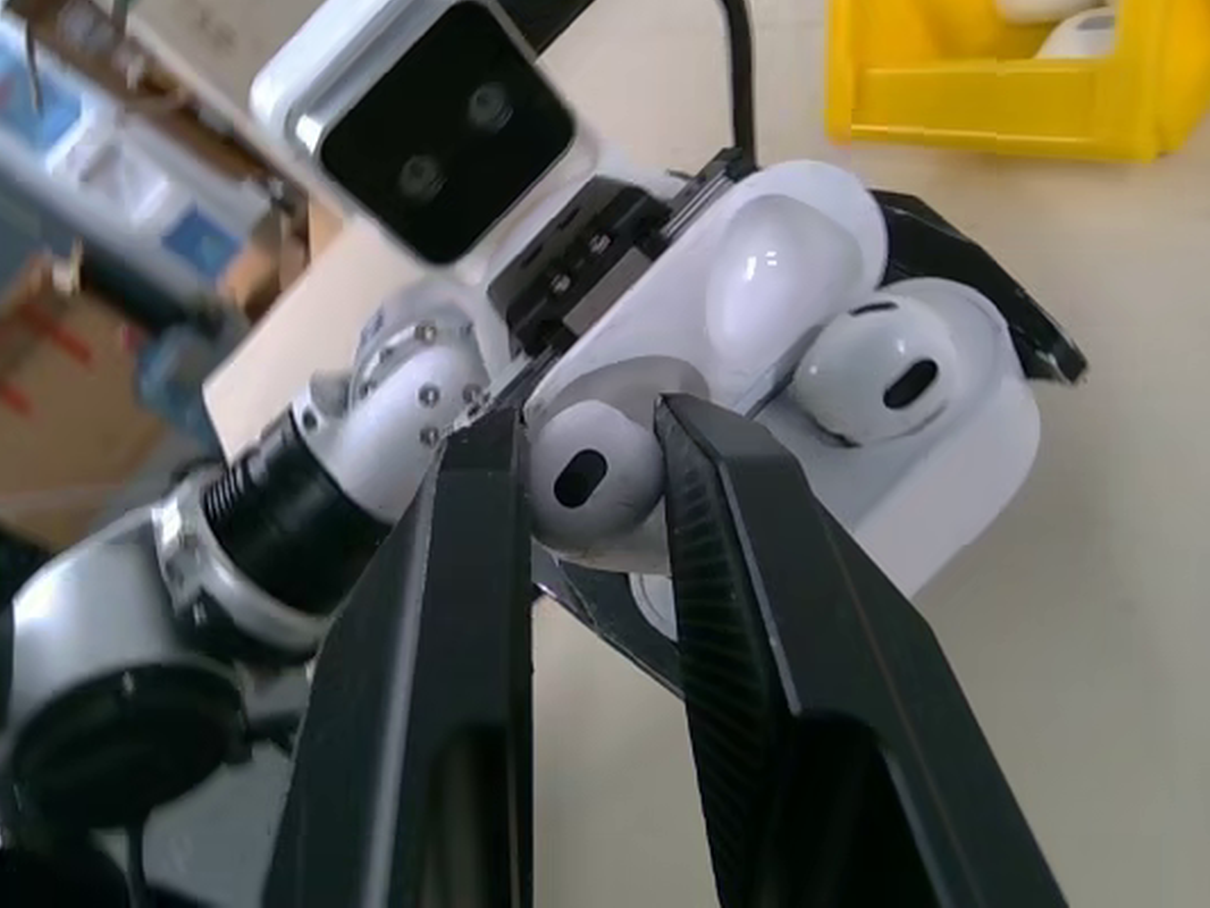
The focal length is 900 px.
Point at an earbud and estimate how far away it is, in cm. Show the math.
Location: (875, 375)
Edges: (812, 417), (946, 327)
Apparent span = √((946 - 812)² + (417 - 327)²) = 161 px
Real span ≈ 2.1 cm
Distance from the camera = focal length × real span / apparent span = 900 × 2.1 / 161 = 11.7 cm
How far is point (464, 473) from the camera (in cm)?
7.9
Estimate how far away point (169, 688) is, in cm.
24.9
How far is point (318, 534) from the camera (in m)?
0.256
